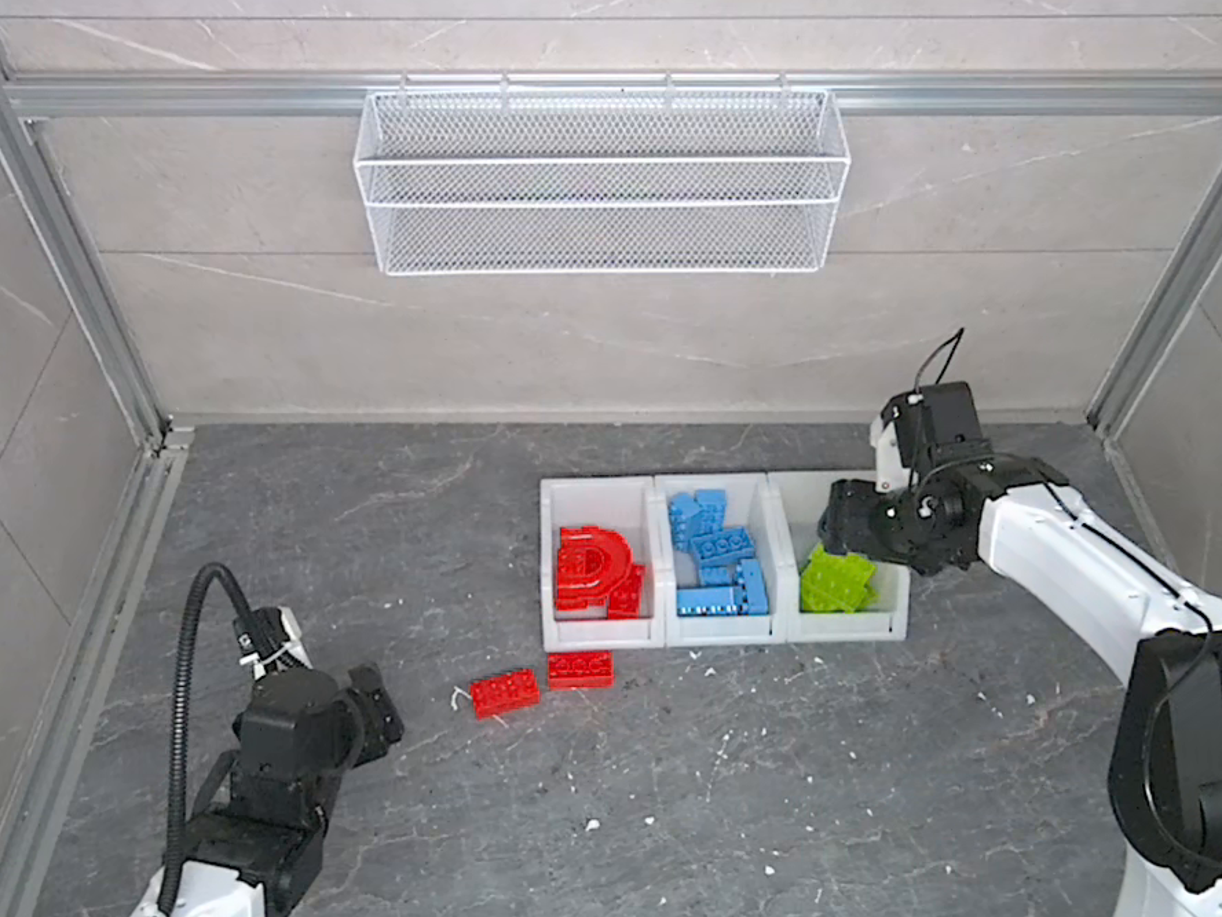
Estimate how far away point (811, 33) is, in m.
0.91
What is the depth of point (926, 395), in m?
0.78
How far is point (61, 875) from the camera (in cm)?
88.5
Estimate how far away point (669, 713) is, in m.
0.98
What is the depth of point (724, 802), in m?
0.93
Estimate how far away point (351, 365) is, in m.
1.20
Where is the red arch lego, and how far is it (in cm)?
(596, 569), 103.5 cm
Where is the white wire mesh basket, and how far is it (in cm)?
(524, 168), 92.5 cm
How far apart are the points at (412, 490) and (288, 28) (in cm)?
49.2
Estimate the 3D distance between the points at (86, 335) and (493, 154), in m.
0.53
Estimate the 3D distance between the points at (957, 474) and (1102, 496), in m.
0.56
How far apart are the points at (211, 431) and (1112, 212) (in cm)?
105.3
